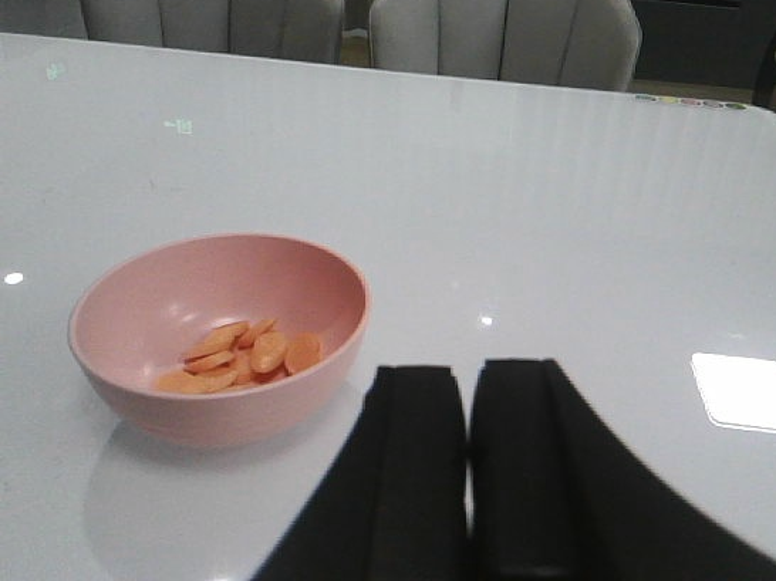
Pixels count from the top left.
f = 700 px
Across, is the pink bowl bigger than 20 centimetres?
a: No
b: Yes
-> a
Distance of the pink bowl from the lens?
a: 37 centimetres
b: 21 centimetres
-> a
